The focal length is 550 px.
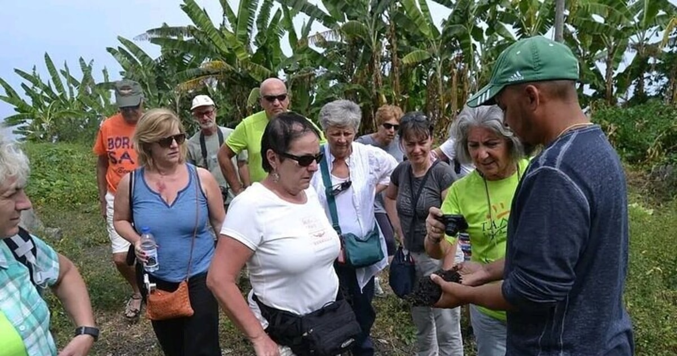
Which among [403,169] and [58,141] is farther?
[58,141]

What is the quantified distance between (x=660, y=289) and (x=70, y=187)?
10.0 m

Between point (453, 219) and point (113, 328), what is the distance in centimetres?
331

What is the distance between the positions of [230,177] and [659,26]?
470 inches

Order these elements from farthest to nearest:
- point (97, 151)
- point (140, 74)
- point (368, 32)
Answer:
point (140, 74) → point (368, 32) → point (97, 151)

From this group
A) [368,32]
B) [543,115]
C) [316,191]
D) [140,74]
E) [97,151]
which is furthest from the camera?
[140,74]

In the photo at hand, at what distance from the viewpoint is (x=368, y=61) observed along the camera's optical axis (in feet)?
34.3

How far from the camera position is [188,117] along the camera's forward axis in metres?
13.1

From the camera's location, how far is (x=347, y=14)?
9.88 meters

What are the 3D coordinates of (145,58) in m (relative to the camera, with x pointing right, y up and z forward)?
(-4.51, 2.79, 12.79)

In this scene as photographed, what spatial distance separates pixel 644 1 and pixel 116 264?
12408 millimetres

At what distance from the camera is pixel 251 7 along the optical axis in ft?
35.8

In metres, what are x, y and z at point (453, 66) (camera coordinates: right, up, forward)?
(2.26, 2.17, 10.72)

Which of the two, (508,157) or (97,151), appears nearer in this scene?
(508,157)

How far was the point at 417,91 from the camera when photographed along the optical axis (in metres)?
11.7

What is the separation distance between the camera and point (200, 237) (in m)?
2.93

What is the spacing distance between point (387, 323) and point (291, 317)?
234 centimetres

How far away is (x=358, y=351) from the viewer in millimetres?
3219

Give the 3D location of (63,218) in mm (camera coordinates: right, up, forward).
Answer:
(-4417, -657, 8797)

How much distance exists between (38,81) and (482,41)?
44.5ft

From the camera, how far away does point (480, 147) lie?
237 cm

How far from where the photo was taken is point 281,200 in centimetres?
221

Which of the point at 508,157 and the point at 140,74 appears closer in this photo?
the point at 508,157
